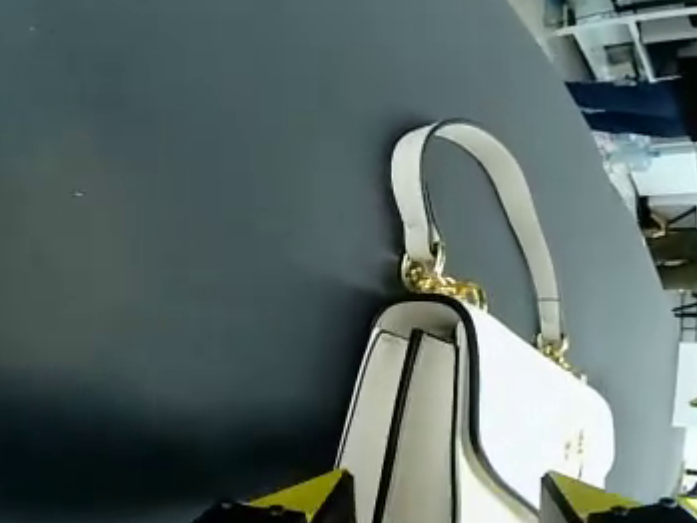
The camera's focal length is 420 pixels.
In camera coordinates, the bag located at (x=476, y=432) has a depth of 11.9 cm.
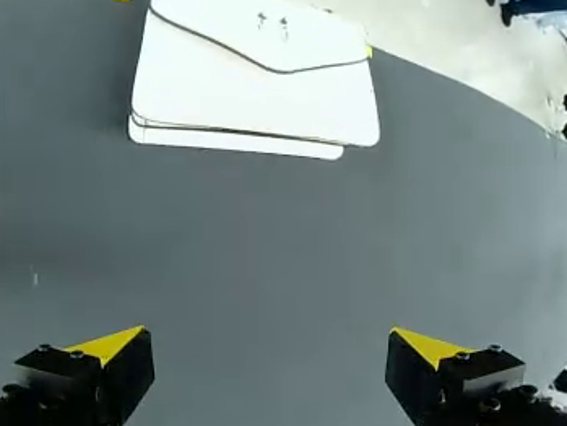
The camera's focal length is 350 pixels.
In camera coordinates, the bag located at (x=255, y=73) has a depth of 23.3 cm.
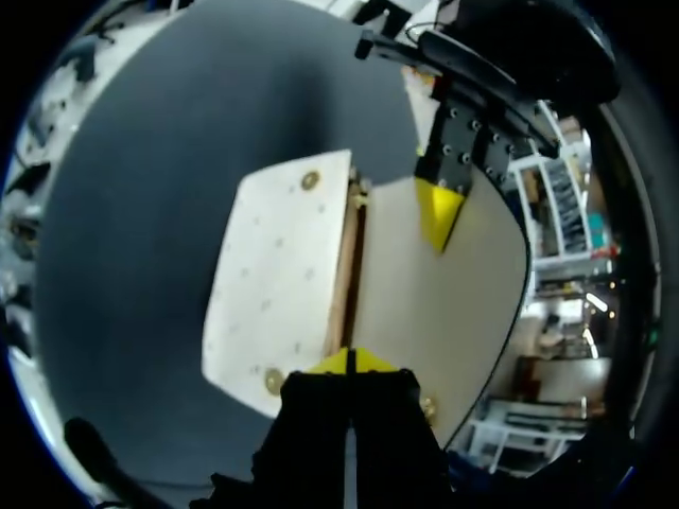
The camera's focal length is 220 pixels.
In camera coordinates, the point at (x=460, y=350) has a depth of 9.1 cm.
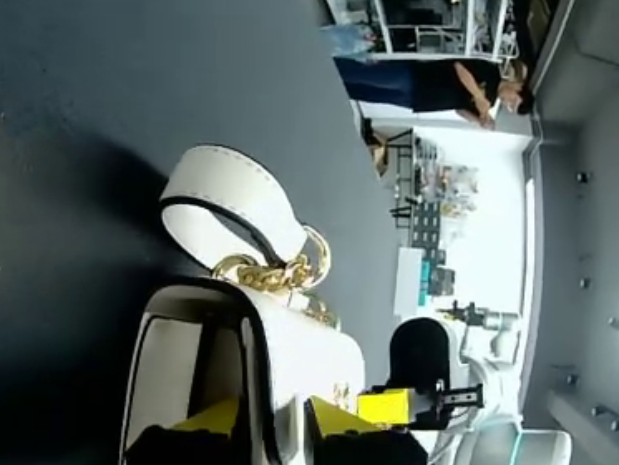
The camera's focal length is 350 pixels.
In camera coordinates, the point at (x=400, y=439) has a depth of 7.7 cm.
